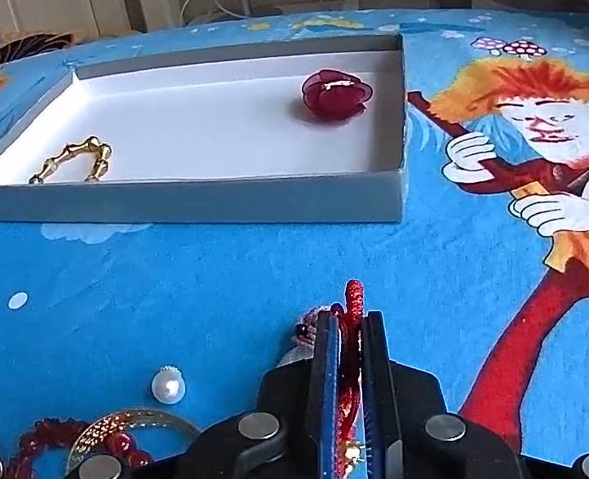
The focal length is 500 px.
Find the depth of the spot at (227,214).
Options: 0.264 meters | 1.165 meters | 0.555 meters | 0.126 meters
0.264 meters
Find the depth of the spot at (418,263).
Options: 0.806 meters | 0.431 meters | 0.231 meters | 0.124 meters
0.231 meters
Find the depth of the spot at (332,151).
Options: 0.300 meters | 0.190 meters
0.300 meters
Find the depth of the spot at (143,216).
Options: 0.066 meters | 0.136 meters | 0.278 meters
0.278 meters
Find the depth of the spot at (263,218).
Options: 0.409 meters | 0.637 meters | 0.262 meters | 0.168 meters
0.262 meters
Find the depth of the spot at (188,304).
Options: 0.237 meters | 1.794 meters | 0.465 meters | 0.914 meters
0.237 meters
